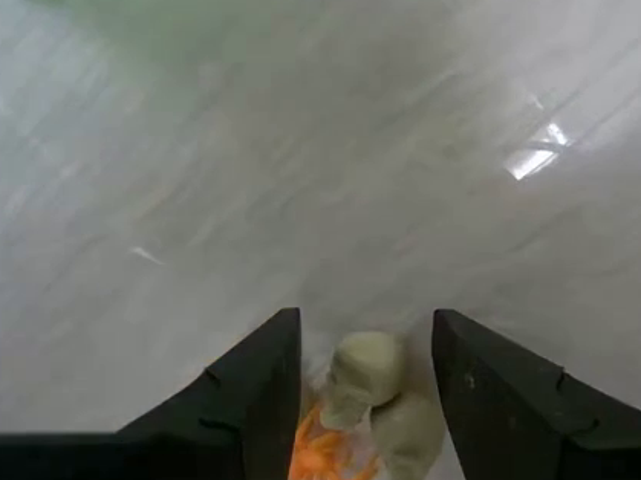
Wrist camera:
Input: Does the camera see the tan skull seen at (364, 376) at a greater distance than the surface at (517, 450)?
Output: Yes
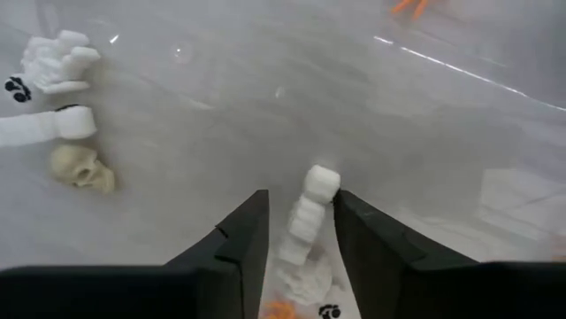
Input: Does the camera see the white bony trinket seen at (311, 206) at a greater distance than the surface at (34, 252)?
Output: No
